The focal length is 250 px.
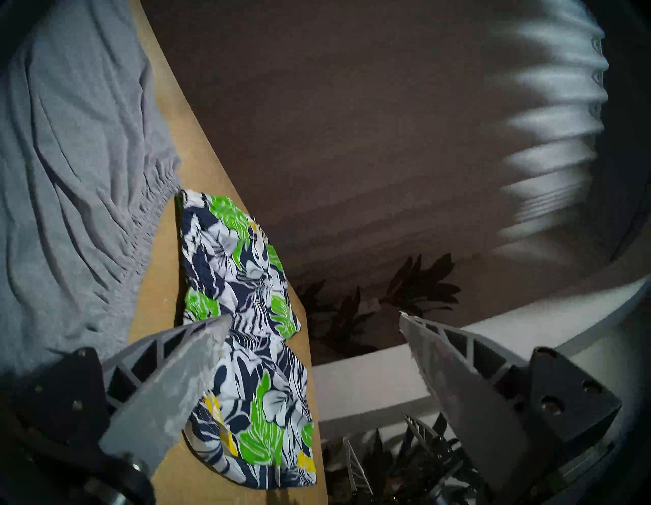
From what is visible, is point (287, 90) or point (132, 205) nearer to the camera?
point (132, 205)

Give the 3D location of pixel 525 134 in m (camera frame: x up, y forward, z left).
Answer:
(0.607, 1.094, -1.066)

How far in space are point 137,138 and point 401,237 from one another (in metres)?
1.380

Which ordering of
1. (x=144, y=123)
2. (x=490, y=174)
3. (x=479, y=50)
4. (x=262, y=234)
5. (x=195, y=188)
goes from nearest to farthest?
(x=144, y=123), (x=195, y=188), (x=262, y=234), (x=479, y=50), (x=490, y=174)

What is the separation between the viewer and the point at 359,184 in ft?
3.793

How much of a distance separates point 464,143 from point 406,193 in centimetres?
35.7

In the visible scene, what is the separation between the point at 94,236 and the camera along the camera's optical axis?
0.541 ft

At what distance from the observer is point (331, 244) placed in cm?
138.8

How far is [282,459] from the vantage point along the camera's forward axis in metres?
0.367

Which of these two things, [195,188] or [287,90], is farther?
[287,90]

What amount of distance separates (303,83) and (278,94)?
10.0cm

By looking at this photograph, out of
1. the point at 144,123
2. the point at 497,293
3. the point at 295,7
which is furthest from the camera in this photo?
the point at 497,293

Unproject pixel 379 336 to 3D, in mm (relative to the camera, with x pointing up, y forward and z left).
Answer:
(-483, 1373, -331)

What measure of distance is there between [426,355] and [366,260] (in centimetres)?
145.4

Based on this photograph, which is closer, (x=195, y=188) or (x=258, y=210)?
(x=195, y=188)

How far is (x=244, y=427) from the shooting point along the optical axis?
29.6 centimetres

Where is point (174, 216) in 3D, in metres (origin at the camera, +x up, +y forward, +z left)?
(0.043, 0.298, 0.184)

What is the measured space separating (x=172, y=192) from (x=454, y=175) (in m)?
1.292

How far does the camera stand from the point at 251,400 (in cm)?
31.6

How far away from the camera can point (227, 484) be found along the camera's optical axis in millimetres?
232

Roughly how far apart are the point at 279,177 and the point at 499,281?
62.32 inches

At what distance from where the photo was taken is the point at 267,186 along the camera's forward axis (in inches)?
43.22

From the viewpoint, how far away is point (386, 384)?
88.0 centimetres
